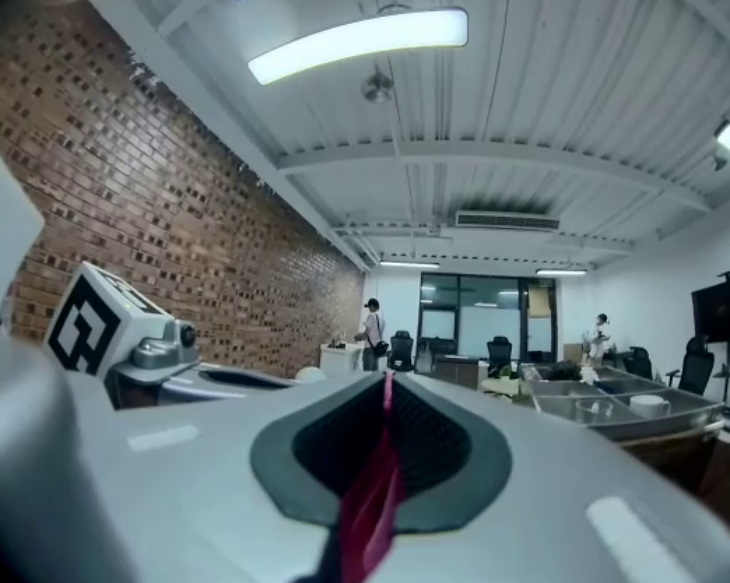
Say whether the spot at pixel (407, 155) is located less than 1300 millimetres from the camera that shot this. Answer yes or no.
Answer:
No
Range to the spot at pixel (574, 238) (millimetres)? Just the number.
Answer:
2434
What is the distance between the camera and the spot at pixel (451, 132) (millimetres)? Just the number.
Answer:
1462
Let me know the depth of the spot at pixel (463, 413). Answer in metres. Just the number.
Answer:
0.077
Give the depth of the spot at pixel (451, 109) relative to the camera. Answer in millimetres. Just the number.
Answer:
1242
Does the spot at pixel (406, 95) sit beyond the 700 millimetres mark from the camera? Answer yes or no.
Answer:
Yes
